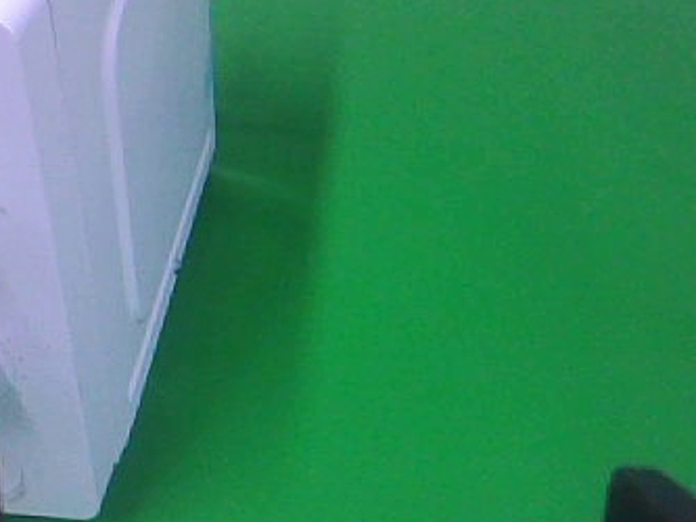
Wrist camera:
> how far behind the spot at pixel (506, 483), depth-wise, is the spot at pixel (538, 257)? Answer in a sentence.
From the camera, the spot at pixel (538, 257) is more distant than the spot at pixel (506, 483) by 11.6 cm.
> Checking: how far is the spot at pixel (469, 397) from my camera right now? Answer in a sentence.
The camera's distance to the spot at pixel (469, 397) comes out to 52.2 cm.
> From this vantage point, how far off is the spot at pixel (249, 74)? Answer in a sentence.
The depth of the spot at pixel (249, 74) is 73.7 cm.
